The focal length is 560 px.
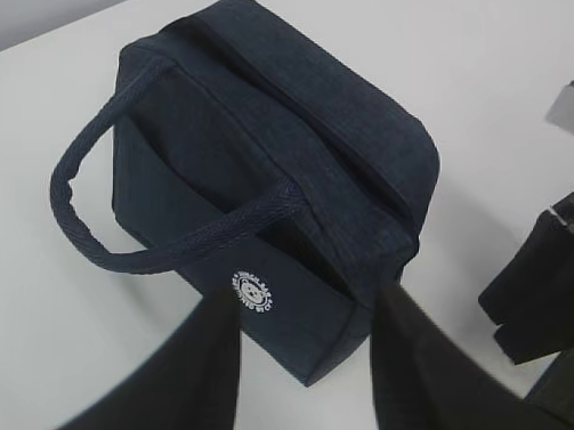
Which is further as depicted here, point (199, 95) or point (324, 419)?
point (324, 419)

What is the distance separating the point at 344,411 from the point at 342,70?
9.55 inches

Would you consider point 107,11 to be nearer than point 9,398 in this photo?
No

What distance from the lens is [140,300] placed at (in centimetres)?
44.9

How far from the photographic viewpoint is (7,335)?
42.6 cm

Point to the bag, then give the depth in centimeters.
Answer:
(274,148), 31.0 centimeters

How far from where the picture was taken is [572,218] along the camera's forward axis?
0.31 m

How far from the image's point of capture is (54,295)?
0.44 m

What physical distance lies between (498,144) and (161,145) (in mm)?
360

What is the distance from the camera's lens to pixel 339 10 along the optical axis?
2.169 feet

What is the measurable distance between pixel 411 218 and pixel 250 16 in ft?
0.56

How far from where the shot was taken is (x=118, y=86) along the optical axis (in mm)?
378

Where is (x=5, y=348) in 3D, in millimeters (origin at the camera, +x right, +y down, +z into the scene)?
(-204, 96, 421)

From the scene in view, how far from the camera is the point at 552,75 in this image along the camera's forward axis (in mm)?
631

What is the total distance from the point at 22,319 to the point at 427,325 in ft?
1.33

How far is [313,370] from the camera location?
403 millimetres

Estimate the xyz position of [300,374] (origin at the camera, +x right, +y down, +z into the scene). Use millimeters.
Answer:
(10, 116, 421)

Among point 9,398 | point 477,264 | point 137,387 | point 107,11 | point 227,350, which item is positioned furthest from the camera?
point 107,11
